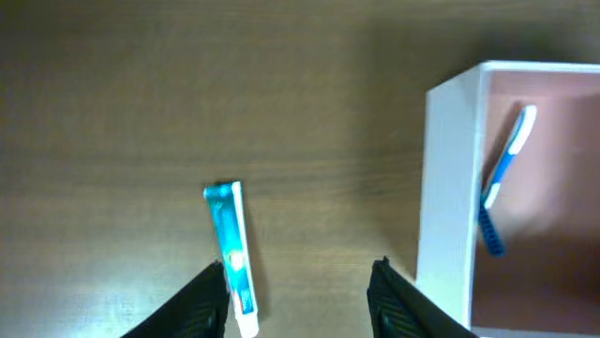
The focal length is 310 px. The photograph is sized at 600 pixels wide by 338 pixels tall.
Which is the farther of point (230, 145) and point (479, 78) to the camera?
point (230, 145)

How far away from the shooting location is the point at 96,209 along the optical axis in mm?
304

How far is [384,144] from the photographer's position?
0.297 metres

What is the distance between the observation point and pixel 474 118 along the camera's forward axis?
210 millimetres

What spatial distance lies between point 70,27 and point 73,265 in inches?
9.37

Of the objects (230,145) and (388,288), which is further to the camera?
(230,145)

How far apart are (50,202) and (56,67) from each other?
13.6 cm

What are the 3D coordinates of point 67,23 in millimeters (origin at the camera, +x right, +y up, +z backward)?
(-232, 144, -299)

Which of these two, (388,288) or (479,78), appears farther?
(479,78)

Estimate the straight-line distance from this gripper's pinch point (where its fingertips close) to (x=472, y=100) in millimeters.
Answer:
191

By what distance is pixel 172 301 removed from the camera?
0.226 ft

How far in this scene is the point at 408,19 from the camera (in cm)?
29.3

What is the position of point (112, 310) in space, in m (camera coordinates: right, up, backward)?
(-0.192, -0.143, -0.307)

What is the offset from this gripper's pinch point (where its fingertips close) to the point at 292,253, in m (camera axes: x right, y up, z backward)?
(-0.008, -0.049, -0.207)

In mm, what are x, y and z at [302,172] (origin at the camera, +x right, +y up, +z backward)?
(2, -3, -299)

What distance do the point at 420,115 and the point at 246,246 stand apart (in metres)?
0.212

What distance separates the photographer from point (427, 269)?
0.275 metres

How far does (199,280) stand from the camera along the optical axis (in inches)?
3.13

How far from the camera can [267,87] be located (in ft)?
0.974

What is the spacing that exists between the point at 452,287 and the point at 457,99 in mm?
144

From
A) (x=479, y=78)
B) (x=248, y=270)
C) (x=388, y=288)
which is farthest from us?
(x=248, y=270)

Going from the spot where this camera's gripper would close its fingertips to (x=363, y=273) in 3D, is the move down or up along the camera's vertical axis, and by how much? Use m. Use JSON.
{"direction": "down", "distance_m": 0.069}

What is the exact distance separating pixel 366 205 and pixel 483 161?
12.2 cm

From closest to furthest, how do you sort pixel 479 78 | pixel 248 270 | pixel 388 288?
pixel 388 288
pixel 479 78
pixel 248 270

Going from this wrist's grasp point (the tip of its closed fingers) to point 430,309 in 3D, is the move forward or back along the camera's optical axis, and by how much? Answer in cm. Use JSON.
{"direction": "back", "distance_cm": 3.1}

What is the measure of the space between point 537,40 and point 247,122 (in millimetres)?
293

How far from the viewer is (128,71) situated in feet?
0.981
